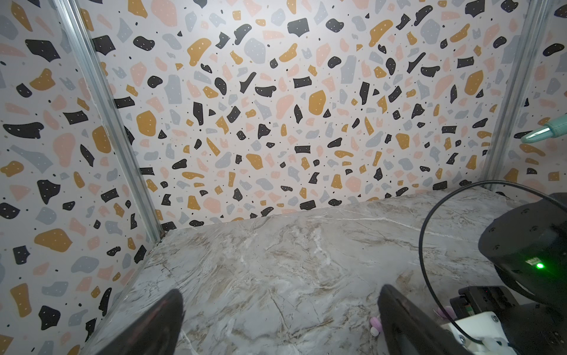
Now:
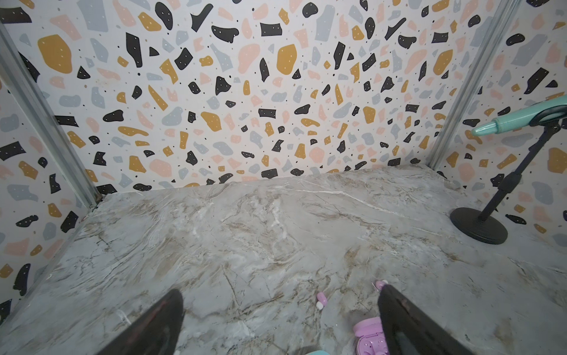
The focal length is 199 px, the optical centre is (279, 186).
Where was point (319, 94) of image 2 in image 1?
[349, 128]
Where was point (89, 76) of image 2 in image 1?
[165, 136]
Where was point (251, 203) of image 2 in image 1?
[292, 232]
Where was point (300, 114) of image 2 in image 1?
[333, 147]
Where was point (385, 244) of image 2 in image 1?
[443, 269]
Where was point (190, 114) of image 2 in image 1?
[238, 156]
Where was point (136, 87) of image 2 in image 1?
[198, 140]
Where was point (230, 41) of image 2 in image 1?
[269, 95]
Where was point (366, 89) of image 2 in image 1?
[396, 117]
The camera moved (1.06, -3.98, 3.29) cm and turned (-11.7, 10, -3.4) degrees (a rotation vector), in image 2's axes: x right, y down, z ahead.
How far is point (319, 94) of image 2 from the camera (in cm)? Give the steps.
Match in image 1: (349, 128)
Lens distortion: small, but non-square pixels can throw off triangulation
Depth ≈ 58.9 cm
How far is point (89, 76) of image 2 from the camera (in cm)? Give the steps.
Match in image 1: (165, 136)
Lens distortion: small, but non-square pixels can throw off triangulation
Depth ≈ 44.5 cm
